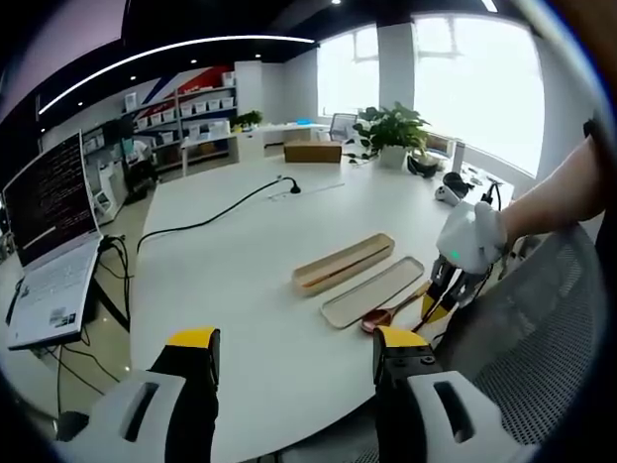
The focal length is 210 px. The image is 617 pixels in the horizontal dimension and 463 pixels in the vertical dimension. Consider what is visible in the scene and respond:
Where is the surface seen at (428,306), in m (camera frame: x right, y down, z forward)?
(0.186, 0.116, 0.273)

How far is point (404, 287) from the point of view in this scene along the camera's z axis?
1.125 ft

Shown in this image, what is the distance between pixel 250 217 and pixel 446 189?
66.6 centimetres

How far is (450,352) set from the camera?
0.223 meters

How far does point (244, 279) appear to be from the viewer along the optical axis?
1.238 ft

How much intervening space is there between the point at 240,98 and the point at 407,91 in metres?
4.314

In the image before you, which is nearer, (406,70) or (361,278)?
(361,278)

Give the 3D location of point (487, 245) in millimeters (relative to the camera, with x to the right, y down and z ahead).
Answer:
(178, 13, 152)

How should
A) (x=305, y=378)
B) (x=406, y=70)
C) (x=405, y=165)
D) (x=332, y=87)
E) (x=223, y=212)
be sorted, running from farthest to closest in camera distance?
(x=332, y=87)
(x=406, y=70)
(x=405, y=165)
(x=223, y=212)
(x=305, y=378)

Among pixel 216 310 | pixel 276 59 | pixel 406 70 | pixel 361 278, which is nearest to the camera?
pixel 216 310

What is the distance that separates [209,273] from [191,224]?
24.8 cm

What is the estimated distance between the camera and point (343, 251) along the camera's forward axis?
0.405 m

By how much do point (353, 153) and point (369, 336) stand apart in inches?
44.72

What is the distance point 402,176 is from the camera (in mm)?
837

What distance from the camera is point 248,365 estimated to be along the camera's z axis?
237 mm

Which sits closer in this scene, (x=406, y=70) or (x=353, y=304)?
(x=353, y=304)

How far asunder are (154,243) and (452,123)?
2.446 metres

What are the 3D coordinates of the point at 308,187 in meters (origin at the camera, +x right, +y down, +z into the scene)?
(0.000, -0.154, 0.733)

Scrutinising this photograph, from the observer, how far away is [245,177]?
870 mm

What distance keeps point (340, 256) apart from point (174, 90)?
19.699 feet

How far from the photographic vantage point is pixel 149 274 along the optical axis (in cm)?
38.2

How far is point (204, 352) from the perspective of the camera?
0.242 ft

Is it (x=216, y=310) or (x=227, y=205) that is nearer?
(x=216, y=310)
